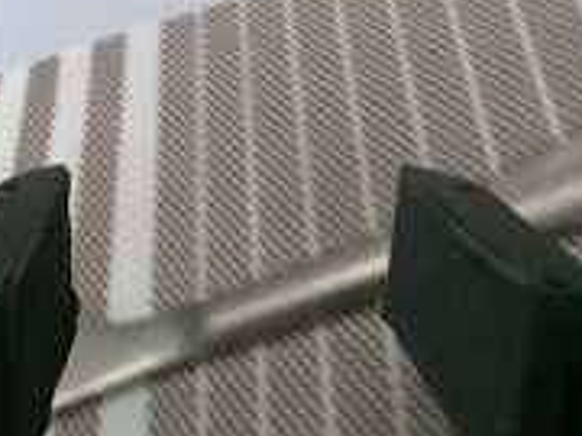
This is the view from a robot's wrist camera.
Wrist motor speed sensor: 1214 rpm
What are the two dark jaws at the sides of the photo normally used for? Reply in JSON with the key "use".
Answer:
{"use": "gripping and holding objects"}
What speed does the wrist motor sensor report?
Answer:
The wrist motor sensor reports 1214 rpm.
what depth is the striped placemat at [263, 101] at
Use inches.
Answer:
7.0 inches.
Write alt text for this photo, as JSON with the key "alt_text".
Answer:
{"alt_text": "Close-up of a slim silver metal object on brown and white striped woven material, seen between two dark gripper jaws"}
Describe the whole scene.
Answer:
A shiny silver metal object with a long, slim shape lies diagonally across a brown and white striped woven surface. Two dark gripper jaws come into view at the left and right, and a plain pale area shows in the top left corner.
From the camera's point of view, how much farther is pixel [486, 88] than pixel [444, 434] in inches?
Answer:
1.2 inches.
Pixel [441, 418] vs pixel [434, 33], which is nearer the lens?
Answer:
Pixel [441, 418].
